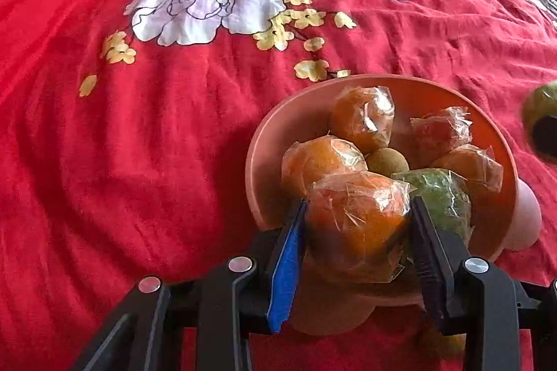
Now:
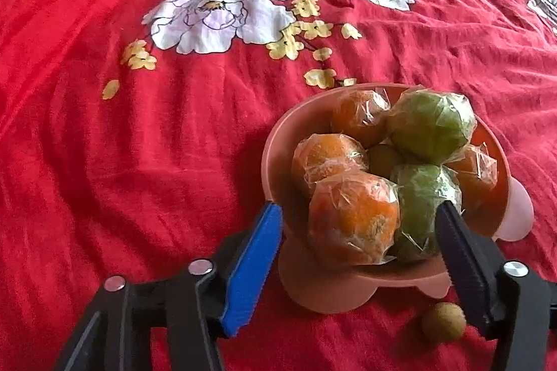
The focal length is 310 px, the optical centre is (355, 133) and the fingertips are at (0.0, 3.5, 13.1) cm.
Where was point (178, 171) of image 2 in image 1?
[156, 175]
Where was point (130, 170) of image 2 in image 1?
[107, 173]
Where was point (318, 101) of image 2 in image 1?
[309, 95]
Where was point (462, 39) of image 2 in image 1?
[461, 30]
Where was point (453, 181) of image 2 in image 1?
[462, 189]
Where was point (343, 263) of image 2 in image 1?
[341, 282]
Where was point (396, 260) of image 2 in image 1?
[398, 277]
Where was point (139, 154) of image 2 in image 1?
[116, 155]
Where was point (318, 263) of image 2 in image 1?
[313, 282]
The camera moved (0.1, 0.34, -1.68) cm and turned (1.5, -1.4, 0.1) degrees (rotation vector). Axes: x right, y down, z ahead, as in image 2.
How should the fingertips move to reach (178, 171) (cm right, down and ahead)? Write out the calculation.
Match in image 1: (156, 175)
Lens distortion: too large to triangulate
Depth ≈ 15.0 cm
Right of the camera ≈ -9.8 cm
Down from the camera ≈ 2.2 cm
From the fingertips = (right, down, depth) - fingertips = (-9.8, 2.2, 15.0) - (0.0, 3.5, 13.1) = (-9.8, -1.3, 1.9) cm
If I closed now, would that point be between the fingertips? no
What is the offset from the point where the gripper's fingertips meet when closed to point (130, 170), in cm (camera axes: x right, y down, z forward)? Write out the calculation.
Match in image 1: (107, 173)
Lens distortion: too large to triangulate
Depth ≈ 13.9 cm
Right of the camera ≈ -12.6 cm
Down from the camera ≈ 2.1 cm
From the fingertips = (right, down, depth) - fingertips = (-12.6, 2.1, 13.9) - (0.0, 3.5, 13.1) = (-12.6, -1.4, 0.8) cm
If I closed now, would that point be between the fingertips? no
